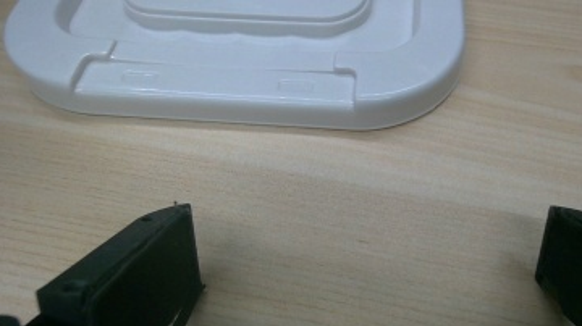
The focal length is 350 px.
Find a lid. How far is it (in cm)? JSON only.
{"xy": [236, 73], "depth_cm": 11.8}
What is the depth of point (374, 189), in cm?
11.0
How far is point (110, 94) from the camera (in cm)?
11.6
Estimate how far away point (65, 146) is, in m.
0.118
